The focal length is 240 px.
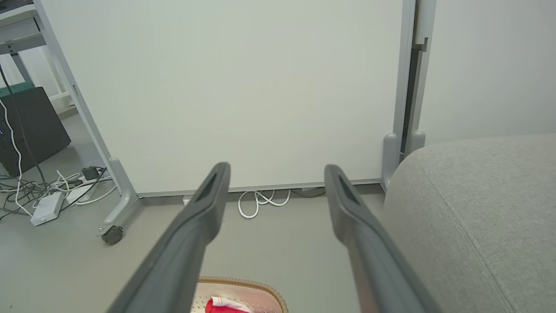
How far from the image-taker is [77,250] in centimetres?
81.6

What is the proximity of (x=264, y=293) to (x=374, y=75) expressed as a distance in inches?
23.27

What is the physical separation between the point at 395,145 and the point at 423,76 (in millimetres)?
210

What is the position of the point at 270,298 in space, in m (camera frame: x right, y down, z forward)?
(-0.015, 0.260, 0.432)

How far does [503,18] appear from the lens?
0.544 meters

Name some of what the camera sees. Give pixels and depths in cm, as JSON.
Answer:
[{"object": "basket", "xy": [247, 289], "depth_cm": 45.2}, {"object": "dark box", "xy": [16, 131], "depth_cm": 140.3}]

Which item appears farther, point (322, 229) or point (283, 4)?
point (322, 229)

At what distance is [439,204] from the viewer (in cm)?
32.4

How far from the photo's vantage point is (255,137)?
0.772m

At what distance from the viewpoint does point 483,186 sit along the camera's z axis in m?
0.305

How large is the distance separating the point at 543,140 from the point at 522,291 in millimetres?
314

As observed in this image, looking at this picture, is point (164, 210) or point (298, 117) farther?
point (164, 210)

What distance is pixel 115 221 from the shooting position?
0.826 meters

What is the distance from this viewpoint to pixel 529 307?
0.184 metres

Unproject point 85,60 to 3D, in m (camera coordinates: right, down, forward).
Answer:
(-0.574, -0.289, 0.699)

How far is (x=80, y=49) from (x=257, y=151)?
60.3cm

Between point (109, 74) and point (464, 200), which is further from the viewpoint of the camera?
point (109, 74)

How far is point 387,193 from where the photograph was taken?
51.0cm
